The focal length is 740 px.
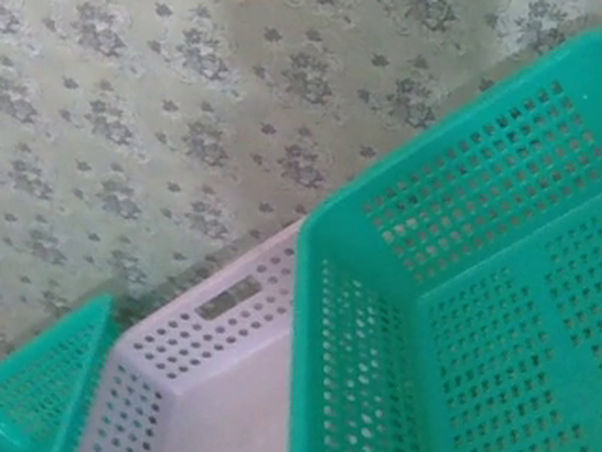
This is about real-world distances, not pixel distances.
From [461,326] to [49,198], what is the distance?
42.3cm

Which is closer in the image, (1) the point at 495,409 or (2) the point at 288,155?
(1) the point at 495,409

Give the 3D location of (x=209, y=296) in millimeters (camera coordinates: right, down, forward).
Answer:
(-79, 62, 648)

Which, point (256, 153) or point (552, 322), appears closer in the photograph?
point (552, 322)

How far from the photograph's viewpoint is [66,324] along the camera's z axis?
0.741 meters

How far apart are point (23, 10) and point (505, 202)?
0.407 metres

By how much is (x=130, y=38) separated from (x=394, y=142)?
0.759 feet

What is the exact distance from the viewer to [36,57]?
619 mm

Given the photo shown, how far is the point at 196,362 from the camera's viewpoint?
2.256ft

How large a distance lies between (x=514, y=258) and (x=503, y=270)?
0.46 inches

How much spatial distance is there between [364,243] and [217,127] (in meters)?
0.177

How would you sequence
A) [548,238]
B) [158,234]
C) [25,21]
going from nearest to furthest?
[548,238] < [25,21] < [158,234]

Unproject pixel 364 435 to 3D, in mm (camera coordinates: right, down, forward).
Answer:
(36, 120, 420)

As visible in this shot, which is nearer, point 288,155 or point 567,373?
point 567,373

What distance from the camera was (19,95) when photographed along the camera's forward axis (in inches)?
25.44

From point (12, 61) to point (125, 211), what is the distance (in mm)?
172

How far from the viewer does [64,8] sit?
0.586 meters

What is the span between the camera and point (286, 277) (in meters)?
0.630

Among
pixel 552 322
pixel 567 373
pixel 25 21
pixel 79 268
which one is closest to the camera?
pixel 567 373

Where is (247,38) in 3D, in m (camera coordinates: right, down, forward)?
(-0.042, -0.147, 0.578)

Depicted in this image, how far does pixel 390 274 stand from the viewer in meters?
0.557

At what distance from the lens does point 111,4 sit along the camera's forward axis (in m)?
0.578

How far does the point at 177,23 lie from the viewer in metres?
0.579
